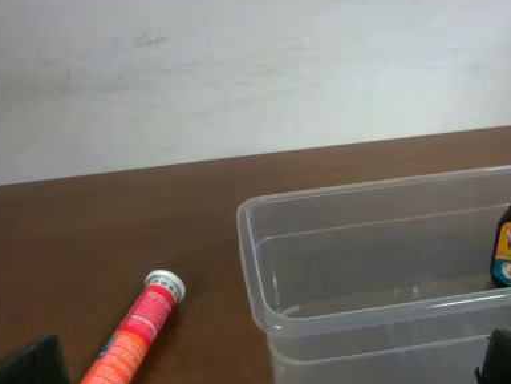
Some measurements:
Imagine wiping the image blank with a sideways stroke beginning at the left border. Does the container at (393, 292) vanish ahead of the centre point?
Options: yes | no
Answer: no
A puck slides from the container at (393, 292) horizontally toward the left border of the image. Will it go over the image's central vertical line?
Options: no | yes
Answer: yes
